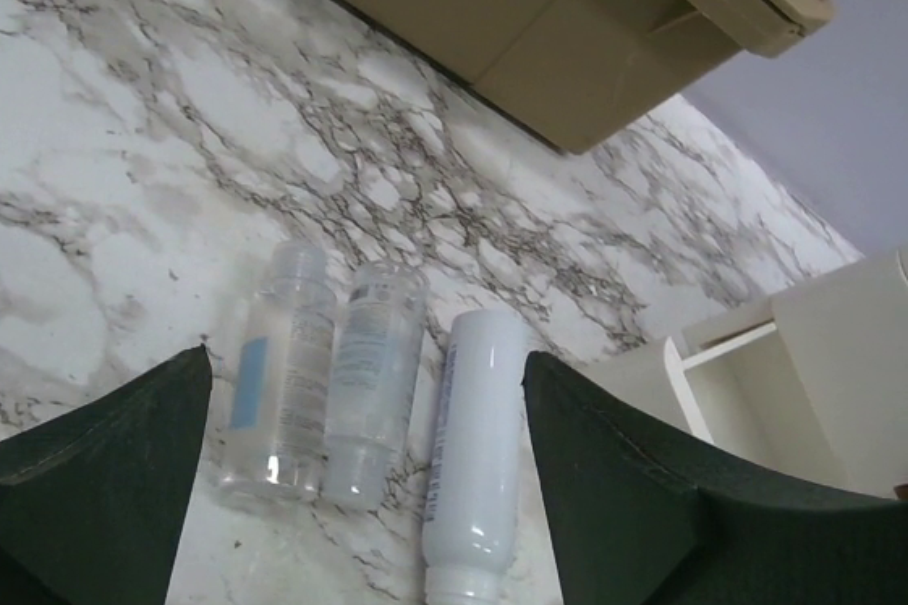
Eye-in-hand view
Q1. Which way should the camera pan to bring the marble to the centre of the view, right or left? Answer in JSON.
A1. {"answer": "left"}

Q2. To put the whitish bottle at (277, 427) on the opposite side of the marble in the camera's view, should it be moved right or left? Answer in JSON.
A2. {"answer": "left"}

